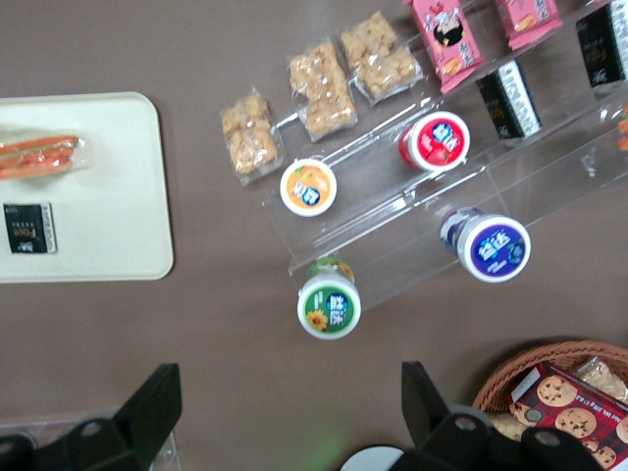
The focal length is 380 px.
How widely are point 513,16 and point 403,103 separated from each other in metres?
0.153

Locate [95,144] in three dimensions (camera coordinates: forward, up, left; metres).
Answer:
(0.537, 0.131, 0.319)

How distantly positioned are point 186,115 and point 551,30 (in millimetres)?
469

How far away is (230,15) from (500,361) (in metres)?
0.631

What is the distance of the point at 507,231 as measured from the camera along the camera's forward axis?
1.003 feet

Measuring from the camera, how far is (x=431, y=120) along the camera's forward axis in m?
0.351

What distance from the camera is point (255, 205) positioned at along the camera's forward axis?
1.791 feet

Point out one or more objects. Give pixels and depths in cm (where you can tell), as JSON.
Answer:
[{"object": "green gum", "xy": [330, 303], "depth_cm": 32.3}, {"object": "tray", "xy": [108, 217], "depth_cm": 55.6}, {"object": "rack", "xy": [412, 221]}]

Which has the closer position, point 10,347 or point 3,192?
point 3,192

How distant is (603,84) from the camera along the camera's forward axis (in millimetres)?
390

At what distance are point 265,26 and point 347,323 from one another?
40.6 centimetres

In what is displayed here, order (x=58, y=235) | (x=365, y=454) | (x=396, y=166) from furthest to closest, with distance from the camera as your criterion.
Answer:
(x=365, y=454)
(x=58, y=235)
(x=396, y=166)

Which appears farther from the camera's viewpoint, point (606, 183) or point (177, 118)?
point (177, 118)

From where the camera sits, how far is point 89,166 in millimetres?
544

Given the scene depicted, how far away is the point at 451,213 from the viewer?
1.256 feet

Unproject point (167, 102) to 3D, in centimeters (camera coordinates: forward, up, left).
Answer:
(52.4, 18.6, 21.1)

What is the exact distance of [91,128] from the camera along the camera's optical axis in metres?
0.533

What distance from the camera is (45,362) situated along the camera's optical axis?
1.990ft
